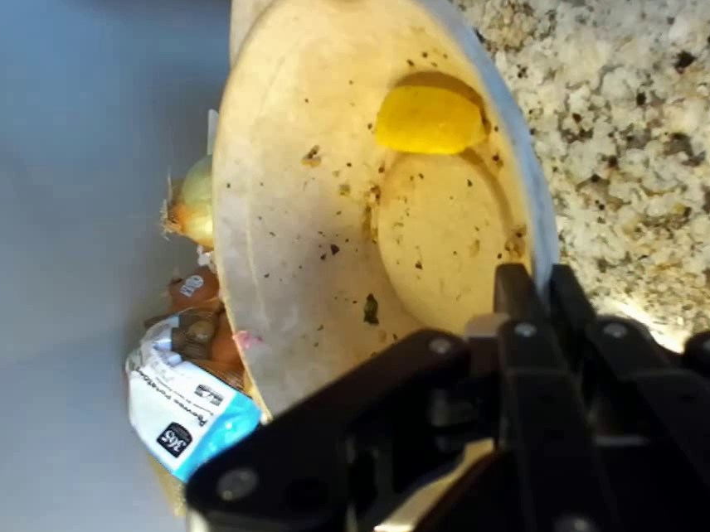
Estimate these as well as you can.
Query: Please tell me the depth of pixel x=14, y=31 as seen from the camera. Use cm.
Result: around 121.9 centimetres
Query: What's the camera depth reading for pixel x=708, y=326, in cm?
Result: around 30.7 centimetres
Query: Between pixel x=653, y=394 and pixel x=170, y=157, which is nearer the lens?
Result: pixel x=653, y=394
Query: How much more remote from the camera is pixel x=316, y=103 than pixel x=258, y=522, in cm?
Result: around 16.5 centimetres
